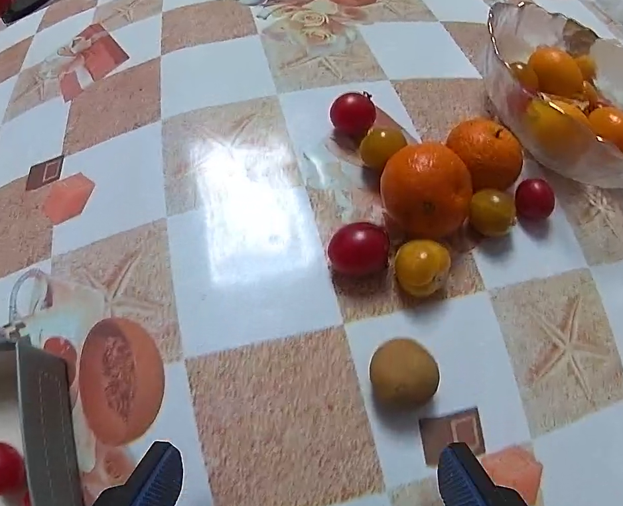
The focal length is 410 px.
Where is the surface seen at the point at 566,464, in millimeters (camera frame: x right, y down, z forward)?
(109, 82, 130)

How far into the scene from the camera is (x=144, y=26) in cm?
25.9

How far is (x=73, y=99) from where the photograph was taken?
22.7 cm

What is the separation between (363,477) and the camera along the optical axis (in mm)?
132

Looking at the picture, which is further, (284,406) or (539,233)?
(539,233)

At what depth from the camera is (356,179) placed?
189 mm

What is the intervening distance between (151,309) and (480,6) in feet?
1.079

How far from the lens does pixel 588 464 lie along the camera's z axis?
0.129 meters

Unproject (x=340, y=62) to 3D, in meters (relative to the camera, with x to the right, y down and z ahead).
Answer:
(0.017, -0.116, 0.229)

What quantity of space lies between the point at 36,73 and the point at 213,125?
18.7 centimetres

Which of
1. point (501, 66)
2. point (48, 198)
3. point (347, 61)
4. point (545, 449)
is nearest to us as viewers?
point (545, 449)

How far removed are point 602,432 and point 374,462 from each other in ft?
0.354

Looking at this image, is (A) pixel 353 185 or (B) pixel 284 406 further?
(A) pixel 353 185

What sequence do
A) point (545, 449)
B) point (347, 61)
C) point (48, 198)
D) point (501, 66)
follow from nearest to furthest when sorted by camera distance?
point (545, 449), point (501, 66), point (48, 198), point (347, 61)

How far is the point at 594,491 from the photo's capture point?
0.124 m

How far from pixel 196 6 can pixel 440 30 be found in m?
0.178

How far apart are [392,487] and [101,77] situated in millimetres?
289

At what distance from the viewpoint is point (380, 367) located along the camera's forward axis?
0.439 ft

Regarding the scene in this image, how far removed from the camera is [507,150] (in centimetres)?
16.5

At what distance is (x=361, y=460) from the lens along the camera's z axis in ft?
0.442

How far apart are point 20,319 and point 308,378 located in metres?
0.143

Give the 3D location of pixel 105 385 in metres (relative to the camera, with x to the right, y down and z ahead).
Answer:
(-0.086, 0.051, 0.147)

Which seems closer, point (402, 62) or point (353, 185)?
point (353, 185)
